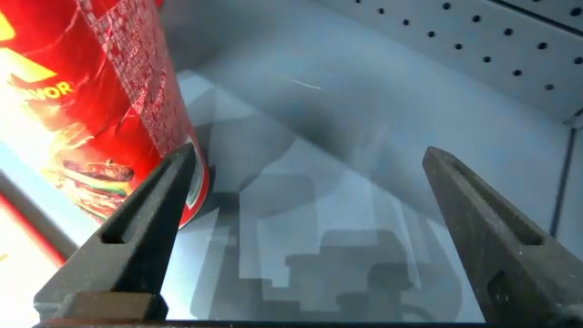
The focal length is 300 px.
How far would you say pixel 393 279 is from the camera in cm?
17.5

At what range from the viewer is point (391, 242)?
18.8 cm

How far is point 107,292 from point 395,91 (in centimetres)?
24.9

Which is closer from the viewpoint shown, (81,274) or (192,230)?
(81,274)

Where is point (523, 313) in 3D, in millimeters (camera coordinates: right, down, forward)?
(53, 35, 68)

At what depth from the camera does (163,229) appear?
0.289 feet

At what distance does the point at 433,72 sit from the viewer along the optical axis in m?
0.26

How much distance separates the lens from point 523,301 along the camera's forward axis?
0.07m

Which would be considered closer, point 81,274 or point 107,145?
point 81,274

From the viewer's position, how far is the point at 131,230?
78mm

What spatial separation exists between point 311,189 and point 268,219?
3.7 cm

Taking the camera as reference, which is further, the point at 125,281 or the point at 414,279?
the point at 414,279

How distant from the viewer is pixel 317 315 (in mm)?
161

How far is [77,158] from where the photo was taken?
0.327ft

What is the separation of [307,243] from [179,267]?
2.98 inches

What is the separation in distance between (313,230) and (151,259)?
121mm

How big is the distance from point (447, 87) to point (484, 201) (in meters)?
0.20

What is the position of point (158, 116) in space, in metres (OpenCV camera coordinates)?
(-0.050, -0.018, 0.112)

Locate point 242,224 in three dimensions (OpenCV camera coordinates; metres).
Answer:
(-0.030, 0.039, 0.186)

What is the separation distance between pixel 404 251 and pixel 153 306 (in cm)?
16.1

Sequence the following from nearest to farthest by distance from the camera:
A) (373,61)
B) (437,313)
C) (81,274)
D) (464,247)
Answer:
(81,274)
(464,247)
(437,313)
(373,61)

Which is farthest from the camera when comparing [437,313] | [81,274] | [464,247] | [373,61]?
[373,61]

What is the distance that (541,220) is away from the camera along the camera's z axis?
0.20m
